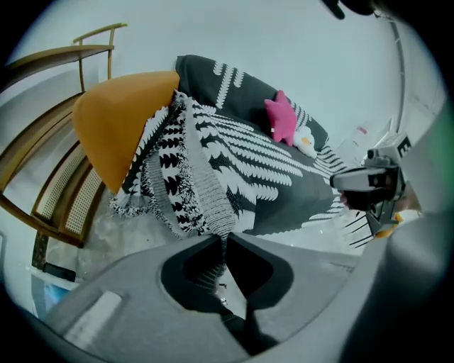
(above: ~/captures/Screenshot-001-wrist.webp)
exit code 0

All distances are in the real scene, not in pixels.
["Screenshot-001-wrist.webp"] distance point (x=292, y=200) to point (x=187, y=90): 71 cm
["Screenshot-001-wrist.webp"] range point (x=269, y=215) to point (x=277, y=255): 34 cm
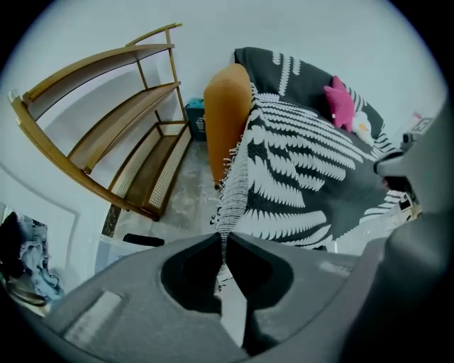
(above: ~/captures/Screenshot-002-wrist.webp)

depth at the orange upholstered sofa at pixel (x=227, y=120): 19 cm
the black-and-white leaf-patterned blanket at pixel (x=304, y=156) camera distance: 29 cm
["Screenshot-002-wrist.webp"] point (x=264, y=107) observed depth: 41 cm
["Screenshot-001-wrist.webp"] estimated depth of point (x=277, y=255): 6 cm
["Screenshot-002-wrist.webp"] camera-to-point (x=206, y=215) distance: 55 cm
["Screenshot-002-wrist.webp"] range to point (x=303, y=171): 29 cm
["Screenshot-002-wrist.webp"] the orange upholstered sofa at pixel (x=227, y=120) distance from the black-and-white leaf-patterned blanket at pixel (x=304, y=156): 26 cm
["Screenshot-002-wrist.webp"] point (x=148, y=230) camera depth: 48 cm
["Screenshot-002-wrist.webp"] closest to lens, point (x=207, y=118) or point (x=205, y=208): point (x=207, y=118)
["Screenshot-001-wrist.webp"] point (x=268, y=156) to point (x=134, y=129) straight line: 44 cm
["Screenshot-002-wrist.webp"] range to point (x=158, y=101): 38 cm
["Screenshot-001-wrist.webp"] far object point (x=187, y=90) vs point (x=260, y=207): point (x=187, y=90)
